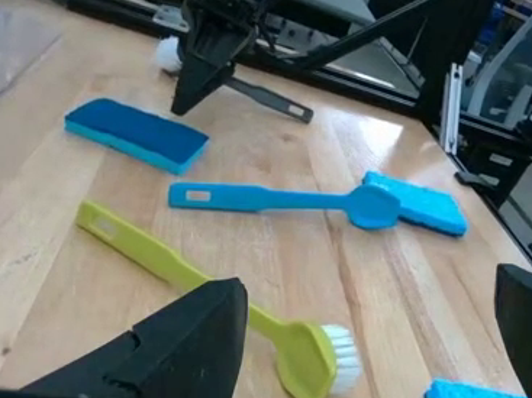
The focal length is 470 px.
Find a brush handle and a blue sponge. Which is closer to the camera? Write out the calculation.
Brush handle: pixel (200, 196), depth ≈ 35.8 cm
Blue sponge: pixel (150, 138), depth ≈ 39.7 cm
Depths: 35.8 < 39.7
Closer: brush handle
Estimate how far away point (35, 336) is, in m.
0.225
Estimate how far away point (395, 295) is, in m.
0.358
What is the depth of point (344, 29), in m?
1.083
